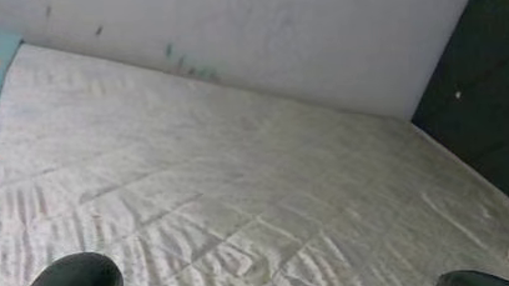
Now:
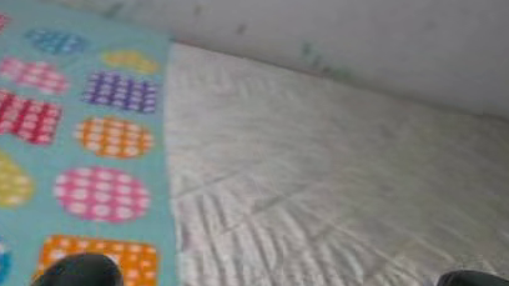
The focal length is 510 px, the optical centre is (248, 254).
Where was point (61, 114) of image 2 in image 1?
out of view
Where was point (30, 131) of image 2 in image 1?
out of view
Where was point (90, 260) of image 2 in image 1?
on the gripper
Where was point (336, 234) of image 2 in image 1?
[169, 217]
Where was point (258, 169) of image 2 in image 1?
[96, 160]
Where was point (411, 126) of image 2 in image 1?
[273, 120]
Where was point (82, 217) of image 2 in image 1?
out of view
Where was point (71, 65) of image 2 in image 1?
out of view
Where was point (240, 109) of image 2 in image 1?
[87, 105]
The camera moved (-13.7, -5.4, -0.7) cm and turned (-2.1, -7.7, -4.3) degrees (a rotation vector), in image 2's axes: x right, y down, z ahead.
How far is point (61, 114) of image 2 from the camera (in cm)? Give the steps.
Match in image 1: out of view, so can't triangulate
Estimated depth: about 78.8 cm
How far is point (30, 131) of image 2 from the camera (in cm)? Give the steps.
Match in image 1: out of view, so can't triangulate
Estimated depth: about 72.9 cm
